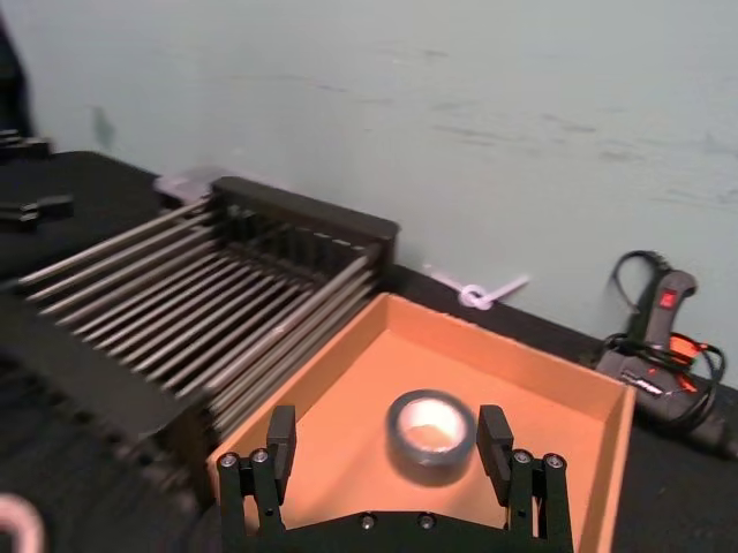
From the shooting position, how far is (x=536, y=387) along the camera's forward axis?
35.0 cm

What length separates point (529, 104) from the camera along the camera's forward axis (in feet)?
1.164

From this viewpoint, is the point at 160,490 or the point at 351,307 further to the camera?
the point at 351,307

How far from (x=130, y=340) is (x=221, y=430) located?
0.528 ft

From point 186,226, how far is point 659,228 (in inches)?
16.30

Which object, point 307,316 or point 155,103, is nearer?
point 307,316

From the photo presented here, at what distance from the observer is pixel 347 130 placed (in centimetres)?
47.5

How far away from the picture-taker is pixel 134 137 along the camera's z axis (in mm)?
738

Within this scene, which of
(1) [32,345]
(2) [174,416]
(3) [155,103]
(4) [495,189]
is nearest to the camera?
(2) [174,416]

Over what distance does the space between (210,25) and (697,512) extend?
2.104 feet

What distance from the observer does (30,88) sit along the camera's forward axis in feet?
2.940

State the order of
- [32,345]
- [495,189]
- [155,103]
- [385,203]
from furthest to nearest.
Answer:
1. [155,103]
2. [385,203]
3. [495,189]
4. [32,345]

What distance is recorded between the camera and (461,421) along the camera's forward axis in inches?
11.70

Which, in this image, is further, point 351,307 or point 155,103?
point 155,103

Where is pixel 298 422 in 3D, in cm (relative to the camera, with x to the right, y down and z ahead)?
(-5.3, 10.0, 32.5)

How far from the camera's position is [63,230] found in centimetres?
56.0

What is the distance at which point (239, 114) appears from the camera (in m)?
0.565

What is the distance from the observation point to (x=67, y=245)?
530 millimetres

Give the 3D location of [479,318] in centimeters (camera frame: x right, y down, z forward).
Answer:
(10.2, 3.4, 43.3)

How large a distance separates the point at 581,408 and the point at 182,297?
0.353 meters

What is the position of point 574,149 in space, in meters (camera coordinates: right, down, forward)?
(0.158, -0.104, 0.350)

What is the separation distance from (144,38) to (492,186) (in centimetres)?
52.7

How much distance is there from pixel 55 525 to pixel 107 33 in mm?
678
